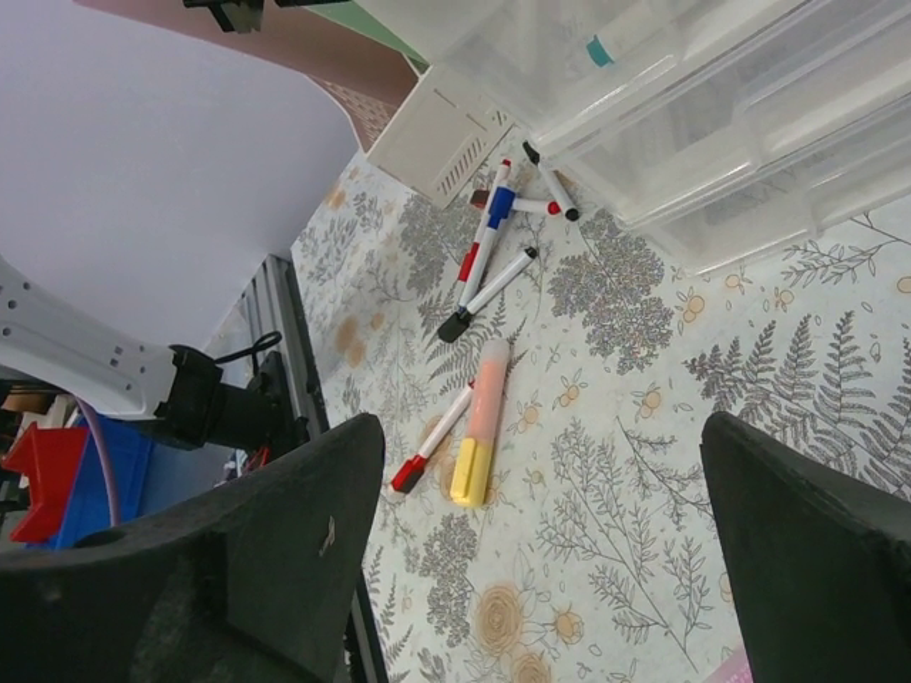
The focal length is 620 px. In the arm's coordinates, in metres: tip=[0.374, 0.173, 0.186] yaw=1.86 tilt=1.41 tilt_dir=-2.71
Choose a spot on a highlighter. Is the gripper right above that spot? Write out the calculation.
Highlighter: pixel (474, 461)
Going straight down, the gripper lands at: (816, 531)
Gap right in the image: about -0.208 m
Gap up in the image: about 0.069 m
Image right, in the arm's axes = (cos(yaw), sin(yaw)) = (cos(1.86), sin(1.86)) = (-0.285, 0.958)
Image up, in the arm's axes = (-sin(yaw), cos(yaw)) = (-0.958, -0.285)
Move = gap right * image right + gap up * image up = -0.208 * (-0.285, 0.958) + 0.069 * (-0.958, -0.285) = (-0.007, -0.219) m
New position = tip + move = (0.374, 0.173) + (-0.007, -0.219) = (0.367, -0.046) m
Length of the move = sqrt((-0.007)^2 + (-0.219)^2) = 0.219 m
Lined up (within 0.02 m)? 0.219 >= 0.02, so no
